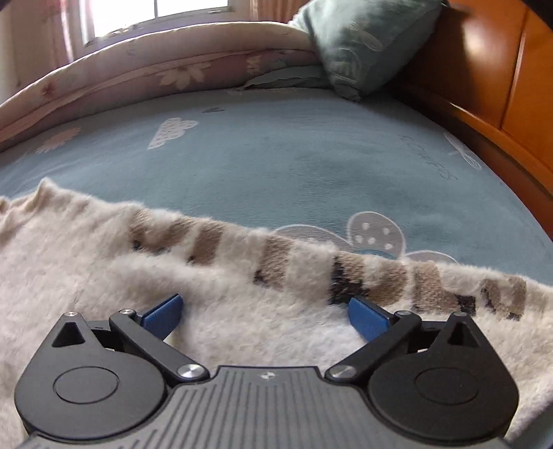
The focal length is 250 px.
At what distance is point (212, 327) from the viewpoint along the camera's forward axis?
0.129m

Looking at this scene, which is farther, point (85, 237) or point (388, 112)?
point (388, 112)

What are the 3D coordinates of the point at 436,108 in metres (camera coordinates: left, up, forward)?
(-0.356, 0.273, 0.411)

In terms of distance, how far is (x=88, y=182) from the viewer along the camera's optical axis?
0.268 metres

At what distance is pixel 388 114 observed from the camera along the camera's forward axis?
43.2 centimetres

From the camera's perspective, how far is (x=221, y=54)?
0.583 metres

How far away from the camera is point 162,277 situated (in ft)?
0.499

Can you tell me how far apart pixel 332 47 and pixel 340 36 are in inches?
1.55

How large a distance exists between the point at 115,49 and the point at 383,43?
0.701m

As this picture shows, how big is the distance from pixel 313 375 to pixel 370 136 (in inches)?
14.53

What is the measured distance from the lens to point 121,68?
20.95 inches

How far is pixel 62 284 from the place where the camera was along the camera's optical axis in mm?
139

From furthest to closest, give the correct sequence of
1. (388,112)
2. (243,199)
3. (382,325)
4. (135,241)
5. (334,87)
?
(334,87) → (388,112) → (243,199) → (135,241) → (382,325)

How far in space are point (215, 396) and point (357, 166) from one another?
0.904 ft

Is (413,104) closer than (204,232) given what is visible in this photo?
No

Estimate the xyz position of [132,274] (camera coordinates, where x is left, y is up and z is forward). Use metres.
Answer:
(0.090, -0.024, 0.152)

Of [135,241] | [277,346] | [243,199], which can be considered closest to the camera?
[277,346]

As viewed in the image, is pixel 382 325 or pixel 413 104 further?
pixel 413 104

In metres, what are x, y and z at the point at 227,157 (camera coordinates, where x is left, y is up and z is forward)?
(0.048, 0.093, 0.289)

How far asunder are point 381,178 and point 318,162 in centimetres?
7.3

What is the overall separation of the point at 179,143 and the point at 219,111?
0.506ft

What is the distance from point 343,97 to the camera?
52.1 cm

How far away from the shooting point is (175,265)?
161 mm
